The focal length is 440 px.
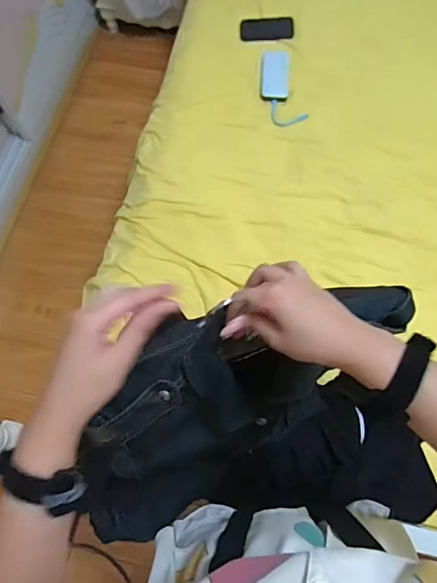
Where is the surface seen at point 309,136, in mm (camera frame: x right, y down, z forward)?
(240, -411, 1164)

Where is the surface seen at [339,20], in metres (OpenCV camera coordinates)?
(0.358, -0.801, 1.300)

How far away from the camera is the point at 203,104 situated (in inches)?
48.36

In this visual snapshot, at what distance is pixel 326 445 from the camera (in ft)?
2.68

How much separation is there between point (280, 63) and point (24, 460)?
1.23 metres

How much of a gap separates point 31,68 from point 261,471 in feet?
5.87

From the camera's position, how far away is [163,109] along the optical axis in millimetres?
1267

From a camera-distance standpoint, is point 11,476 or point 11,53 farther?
point 11,53

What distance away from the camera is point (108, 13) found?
2054 mm

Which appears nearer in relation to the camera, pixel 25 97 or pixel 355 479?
pixel 355 479

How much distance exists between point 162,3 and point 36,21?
1.873 ft

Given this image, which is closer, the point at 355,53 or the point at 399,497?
the point at 399,497

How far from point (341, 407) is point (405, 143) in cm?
72.0

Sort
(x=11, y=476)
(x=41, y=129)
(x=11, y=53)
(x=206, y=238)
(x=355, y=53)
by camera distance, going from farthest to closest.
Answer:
(x=41, y=129)
(x=11, y=53)
(x=355, y=53)
(x=206, y=238)
(x=11, y=476)

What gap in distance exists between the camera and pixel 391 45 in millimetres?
1243

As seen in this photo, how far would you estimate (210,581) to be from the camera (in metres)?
0.31

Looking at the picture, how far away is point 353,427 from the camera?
0.83m

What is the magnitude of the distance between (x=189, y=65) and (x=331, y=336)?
119.1cm

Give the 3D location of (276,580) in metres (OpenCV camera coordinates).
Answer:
(0.039, 0.194, 0.295)

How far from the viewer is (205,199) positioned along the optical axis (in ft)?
3.65

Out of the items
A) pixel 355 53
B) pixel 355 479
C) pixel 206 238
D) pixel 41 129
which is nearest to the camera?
pixel 355 479

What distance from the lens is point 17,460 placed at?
34.3 cm

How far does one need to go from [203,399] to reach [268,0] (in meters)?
1.33
